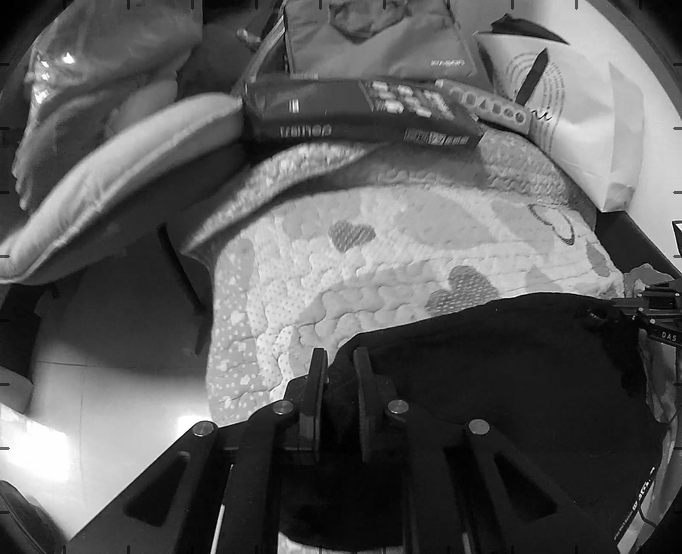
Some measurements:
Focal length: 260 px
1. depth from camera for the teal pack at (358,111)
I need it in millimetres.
That's 261 mm.
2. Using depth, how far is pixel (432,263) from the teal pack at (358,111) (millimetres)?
Best guess: 199 mm.
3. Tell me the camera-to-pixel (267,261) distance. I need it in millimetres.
Roughly 230 mm from the viewpoint.
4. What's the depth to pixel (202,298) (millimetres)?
Around 494 mm.
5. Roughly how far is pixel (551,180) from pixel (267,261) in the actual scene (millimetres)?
I get 580 mm.
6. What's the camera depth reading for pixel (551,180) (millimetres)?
About 390 mm from the camera.
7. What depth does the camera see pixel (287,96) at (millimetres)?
About 261 mm from the camera.
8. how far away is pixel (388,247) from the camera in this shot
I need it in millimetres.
It's about 246 mm away.
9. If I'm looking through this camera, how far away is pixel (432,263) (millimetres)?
Roughly 241 mm from the viewpoint.
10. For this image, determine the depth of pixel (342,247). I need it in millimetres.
That's 239 mm.
